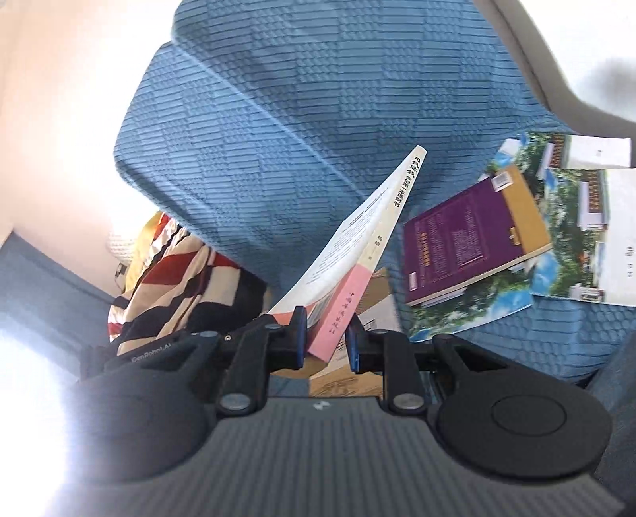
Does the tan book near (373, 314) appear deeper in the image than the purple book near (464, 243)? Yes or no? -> Yes.
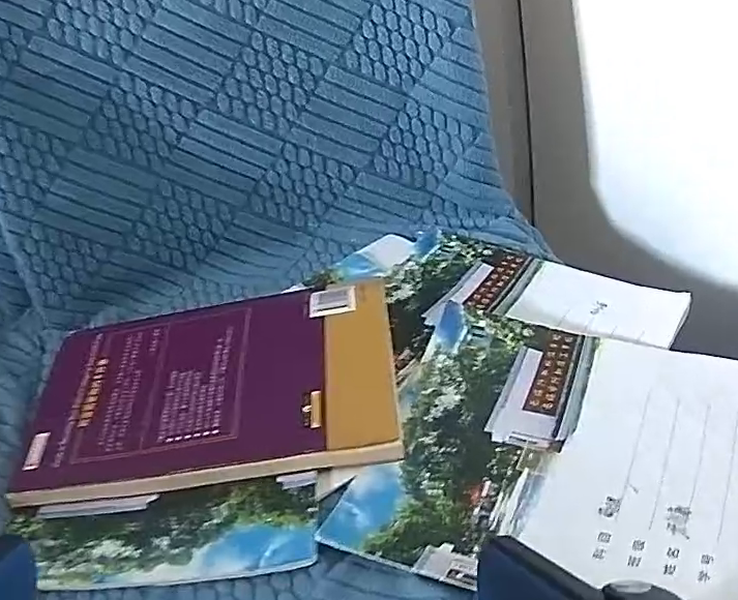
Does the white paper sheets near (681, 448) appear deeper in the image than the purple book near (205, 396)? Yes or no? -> No.
